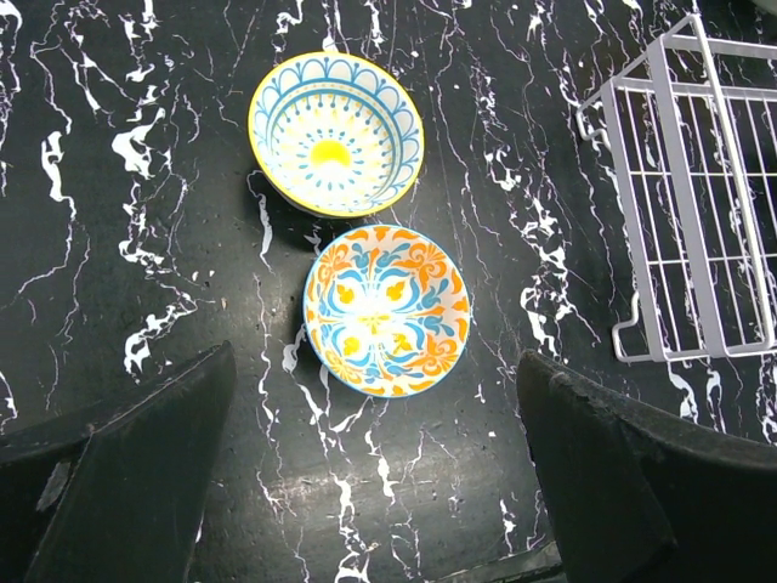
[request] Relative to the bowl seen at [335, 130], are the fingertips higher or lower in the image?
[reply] lower
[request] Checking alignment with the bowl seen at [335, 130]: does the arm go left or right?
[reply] left
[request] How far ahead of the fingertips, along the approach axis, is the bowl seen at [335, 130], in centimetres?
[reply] 25.6
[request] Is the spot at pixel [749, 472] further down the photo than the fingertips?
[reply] yes
